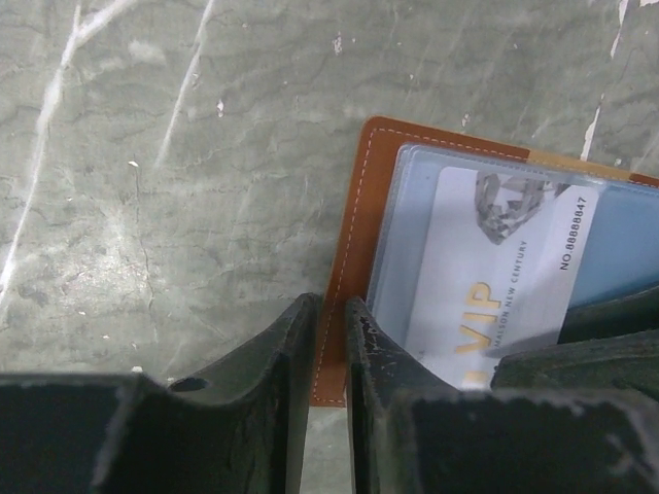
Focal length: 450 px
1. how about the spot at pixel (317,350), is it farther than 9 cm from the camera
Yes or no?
Yes
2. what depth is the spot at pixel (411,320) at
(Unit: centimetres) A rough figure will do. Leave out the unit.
15
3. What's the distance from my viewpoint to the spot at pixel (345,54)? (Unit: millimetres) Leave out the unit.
130
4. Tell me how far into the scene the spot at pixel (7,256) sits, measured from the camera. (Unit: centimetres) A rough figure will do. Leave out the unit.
13
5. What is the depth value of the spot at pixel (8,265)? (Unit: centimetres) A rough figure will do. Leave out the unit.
13
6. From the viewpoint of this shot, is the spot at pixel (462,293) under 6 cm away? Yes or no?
No
